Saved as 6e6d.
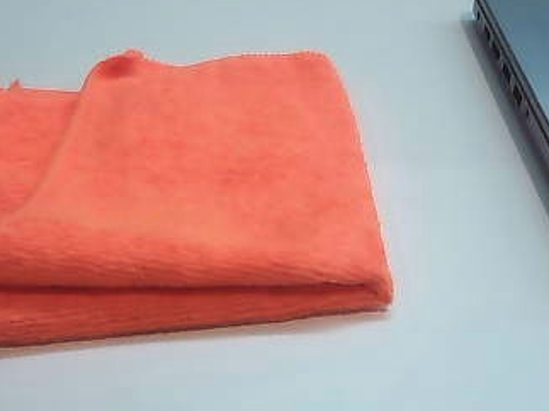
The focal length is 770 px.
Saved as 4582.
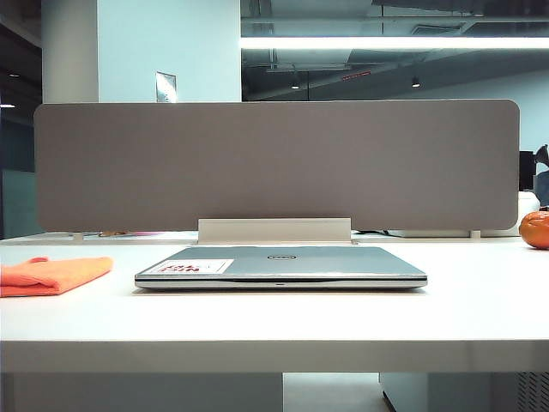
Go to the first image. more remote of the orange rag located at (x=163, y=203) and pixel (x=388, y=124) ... pixel (x=388, y=124)
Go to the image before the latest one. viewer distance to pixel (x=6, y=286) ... 0.258 metres
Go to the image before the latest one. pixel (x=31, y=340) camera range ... 0.256 metres
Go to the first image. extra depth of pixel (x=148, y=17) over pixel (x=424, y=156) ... 0.092 metres
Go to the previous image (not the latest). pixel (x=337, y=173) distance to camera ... 0.314 metres
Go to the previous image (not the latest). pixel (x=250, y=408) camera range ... 0.243 metres
